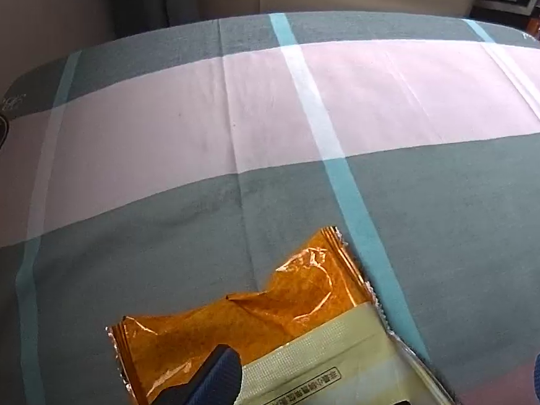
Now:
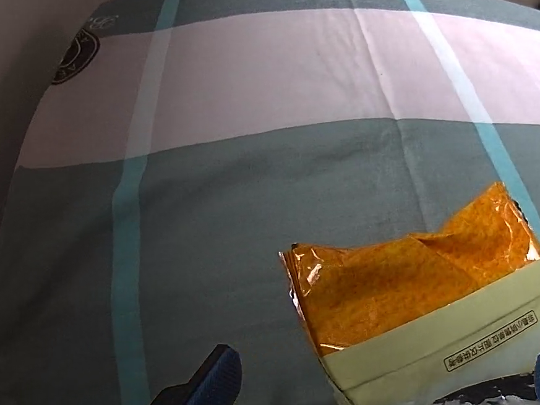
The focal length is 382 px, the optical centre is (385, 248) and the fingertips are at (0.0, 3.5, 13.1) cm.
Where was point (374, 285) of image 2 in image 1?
[189, 349]
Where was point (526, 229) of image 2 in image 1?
[347, 277]
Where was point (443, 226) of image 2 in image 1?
[268, 281]
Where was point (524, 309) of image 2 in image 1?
[325, 366]
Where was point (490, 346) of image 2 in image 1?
[287, 404]
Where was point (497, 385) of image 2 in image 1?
out of view
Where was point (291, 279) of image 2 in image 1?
[119, 349]
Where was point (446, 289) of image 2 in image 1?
[258, 347]
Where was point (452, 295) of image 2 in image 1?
[261, 352]
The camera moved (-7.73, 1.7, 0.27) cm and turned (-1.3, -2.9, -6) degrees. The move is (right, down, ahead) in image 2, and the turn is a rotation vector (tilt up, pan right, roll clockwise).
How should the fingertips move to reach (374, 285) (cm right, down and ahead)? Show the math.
In image 1: (189, 349)
Lens distortion: too large to triangulate
Estimated depth ~ 14.1 cm
Right of the camera = (x - centre x) * depth / focal length = (374 - 385) * 14.1 / 382 = -0.4 cm
Down from the camera = (y - centre y) * depth / focal length = (285 - 248) * 14.1 / 382 = 1.4 cm
Offset = (right, down, depth) - fingertips = (-0.4, 1.4, 14.1) - (0.0, 3.5, 13.1) = (-0.4, -2.1, 1.0) cm
Between the fingers? no
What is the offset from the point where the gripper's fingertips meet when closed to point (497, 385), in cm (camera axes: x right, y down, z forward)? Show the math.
In image 1: out of view, so can't triangulate
Estimated depth ~ 14.1 cm
Right of the camera ~ 4.5 cm
Down from the camera ~ 5.5 cm
Offset = (right, down, depth) - fingertips = (4.5, 5.5, 14.1) - (0.0, 3.5, 13.1) = (4.5, 2.0, 1.0) cm
Between the fingers? no
